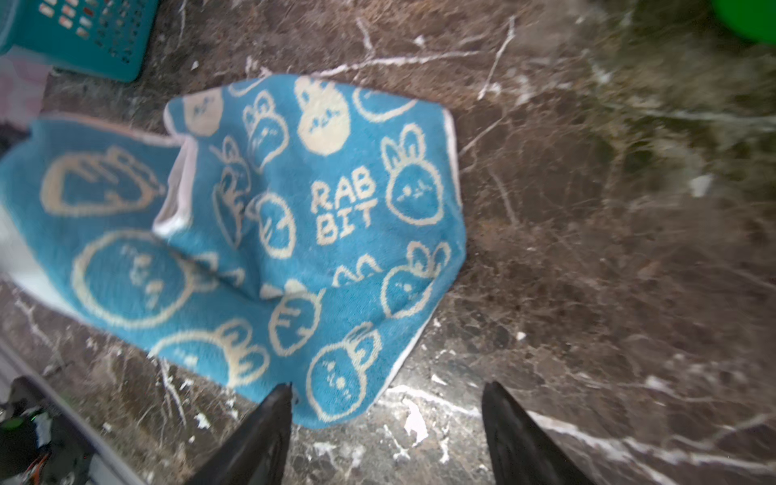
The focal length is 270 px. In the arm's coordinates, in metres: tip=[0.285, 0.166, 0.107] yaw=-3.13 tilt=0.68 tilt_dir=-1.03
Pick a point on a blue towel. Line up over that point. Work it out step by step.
Blue towel: pixel (257, 243)
Spot straight below the gripper: (437, 335)
Offset right in the image ≈ -0.129 m
Offset up in the image ≈ 0.063 m
Image right, in the arm's axes = (cos(yaw), sin(yaw)) = (cos(-3.13), sin(-3.13)) = (-1.000, -0.012)
Image up, in the arm's axes = (-sin(yaw), cos(yaw)) = (0.012, -1.000)
Move = offset right * image right + offset up * image up = -0.129 * (-1.000, -0.012) + 0.063 * (0.012, -1.000) = (0.130, -0.061) m
New position = tip + move = (0.285, 0.166) + (0.130, -0.061) = (0.415, 0.105) m
Distance to move = sqrt(0.130^2 + (-0.061)^2) = 0.144 m
Lined up before the move (within 0.02 m)? 0.144 >= 0.02, so no
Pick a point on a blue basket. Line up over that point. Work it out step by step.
Blue basket: pixel (87, 36)
Spot straight below the gripper: (437, 335)
Offset right in the image ≈ -0.347 m
Offset up in the image ≈ 0.274 m
Image right, in the arm's axes = (cos(yaw), sin(yaw)) = (cos(-3.13), sin(-3.13)) = (-1.000, -0.012)
Image up, in the arm's axes = (-sin(yaw), cos(yaw)) = (0.012, -1.000)
Move = offset right * image right + offset up * image up = -0.347 * (-1.000, -0.012) + 0.274 * (0.012, -1.000) = (0.350, -0.270) m
New position = tip + move = (0.285, 0.166) + (0.350, -0.270) = (0.635, -0.104) m
Distance to move = sqrt(0.350^2 + (-0.270)^2) = 0.442 m
Lined up before the move (within 0.02 m)? 0.442 >= 0.02, so no
